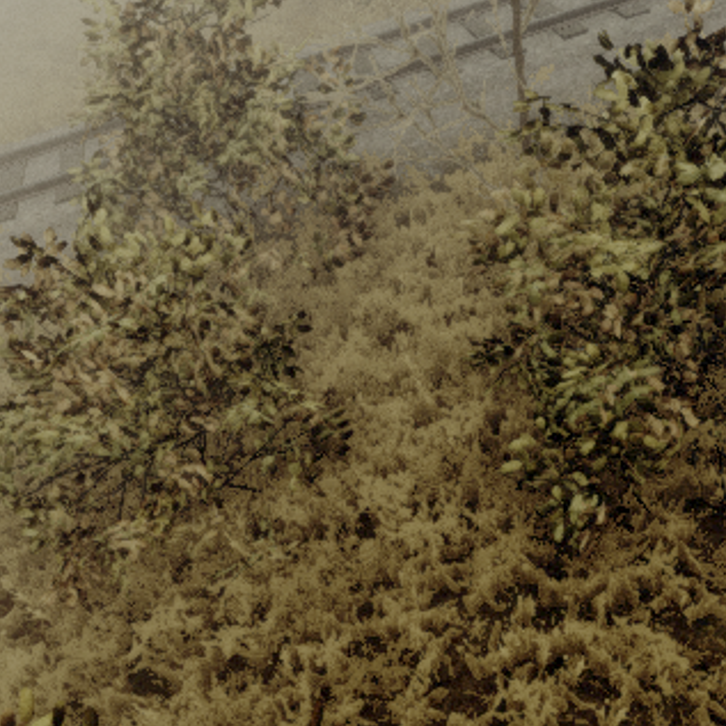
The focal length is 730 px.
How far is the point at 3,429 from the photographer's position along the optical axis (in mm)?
5408

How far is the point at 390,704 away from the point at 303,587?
3.65 ft

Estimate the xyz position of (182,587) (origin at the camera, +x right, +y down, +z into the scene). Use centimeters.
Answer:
(-156, 196, 629)

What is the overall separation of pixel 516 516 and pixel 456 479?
871 millimetres

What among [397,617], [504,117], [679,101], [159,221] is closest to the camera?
[679,101]

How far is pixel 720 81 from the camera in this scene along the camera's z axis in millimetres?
5222

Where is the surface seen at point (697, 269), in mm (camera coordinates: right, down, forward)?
(2059, -562, 4474)

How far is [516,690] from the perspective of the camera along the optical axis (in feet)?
16.5

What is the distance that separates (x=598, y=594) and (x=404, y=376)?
10.0ft

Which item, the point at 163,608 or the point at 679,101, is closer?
the point at 679,101

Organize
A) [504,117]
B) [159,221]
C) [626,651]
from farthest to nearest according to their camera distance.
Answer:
[504,117] → [159,221] → [626,651]

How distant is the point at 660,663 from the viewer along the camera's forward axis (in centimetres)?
485

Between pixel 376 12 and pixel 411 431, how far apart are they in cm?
1058

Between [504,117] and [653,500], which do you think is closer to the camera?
[653,500]

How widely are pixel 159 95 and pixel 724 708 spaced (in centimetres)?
768

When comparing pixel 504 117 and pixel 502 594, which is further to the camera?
pixel 504 117

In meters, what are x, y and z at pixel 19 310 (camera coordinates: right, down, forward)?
(-2.64, -0.38, 5.78)

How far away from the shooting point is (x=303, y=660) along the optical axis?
564 cm

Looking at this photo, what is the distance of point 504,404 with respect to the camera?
6.87m

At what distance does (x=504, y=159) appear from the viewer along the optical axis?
402 inches

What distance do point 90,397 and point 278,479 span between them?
200cm

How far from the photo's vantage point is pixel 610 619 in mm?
5515

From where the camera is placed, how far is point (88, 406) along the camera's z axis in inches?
224
